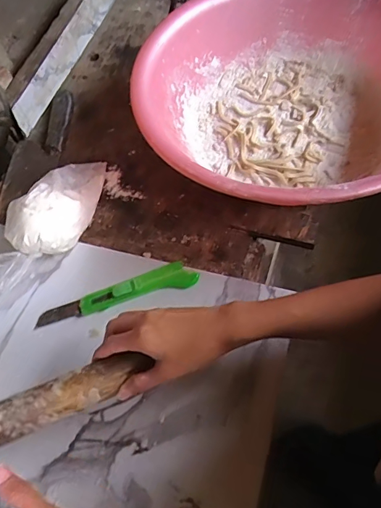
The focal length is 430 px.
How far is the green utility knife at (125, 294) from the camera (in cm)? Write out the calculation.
Opposite edges: (39, 317), (199, 273)
Actual size across the view ≈ 19.9 cm
Size in pixels = √((199 - 39)² + (317 - 273)²) = 166 px
Depth = focal length · actual size / size in pixels = 430 · 19.9 / 166 = 51.5 cm
